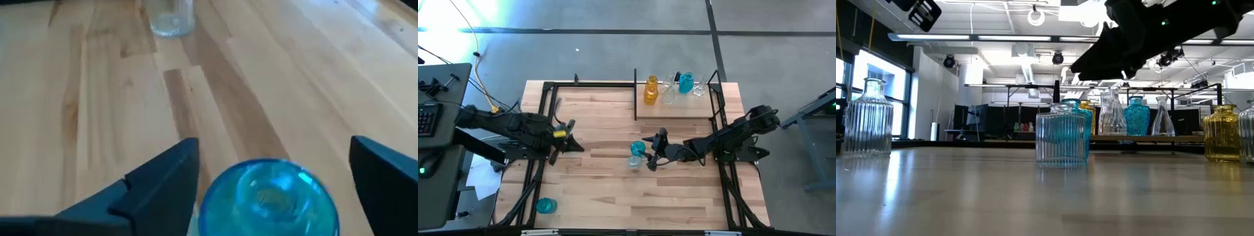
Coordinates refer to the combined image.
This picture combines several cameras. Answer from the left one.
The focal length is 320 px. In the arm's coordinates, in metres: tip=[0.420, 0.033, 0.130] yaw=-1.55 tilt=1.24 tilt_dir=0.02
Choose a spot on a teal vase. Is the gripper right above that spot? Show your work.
Teal vase: pixel (269, 212)
Going straight down, the gripper lands at: (268, 229)
Error right in the picture ≈ 0.001 m
Error up in the picture ≈ 0.007 m
Picture right, in the arm's axes = (cos(yaw), sin(yaw)) = (cos(-1.55), sin(-1.55)) = (0.021, -1.000)
Picture up, in the arm's axes = (-sin(yaw), cos(yaw)) = (1.000, 0.021)
Move = error right × picture right + error up × picture up = 0.001 × (0.021, -1.000) + 0.007 × (1.000, 0.021) = (0.007, -0.001) m
New position = tip + move = (0.420, 0.033) + (0.007, -0.001) = (0.427, 0.032) m
Distance to move = √(0.007² + (-0.001)²) = 0.007 m
Lined up (within 0.02 m)? 0.007 < 0.02, so yes
